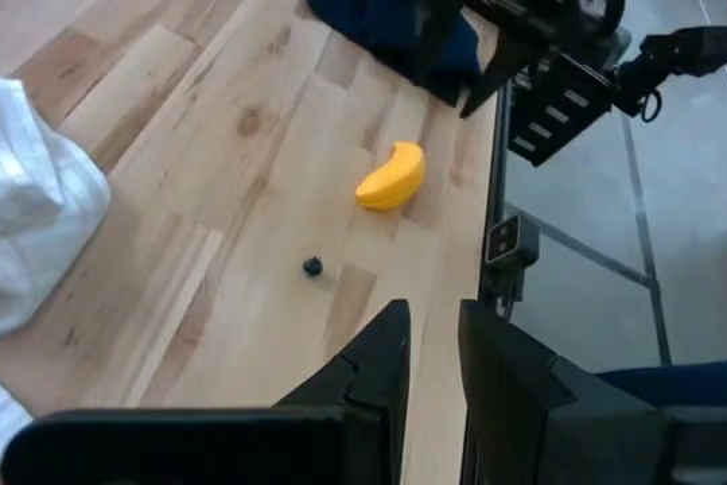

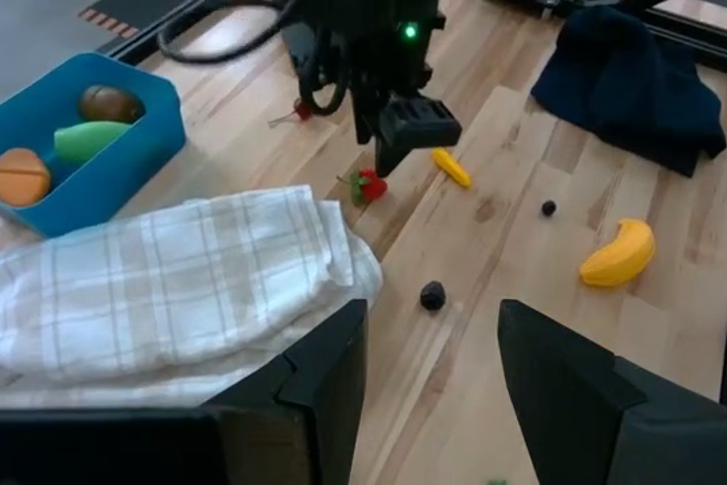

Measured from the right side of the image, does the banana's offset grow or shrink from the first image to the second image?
shrink
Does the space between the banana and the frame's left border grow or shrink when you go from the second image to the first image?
shrink
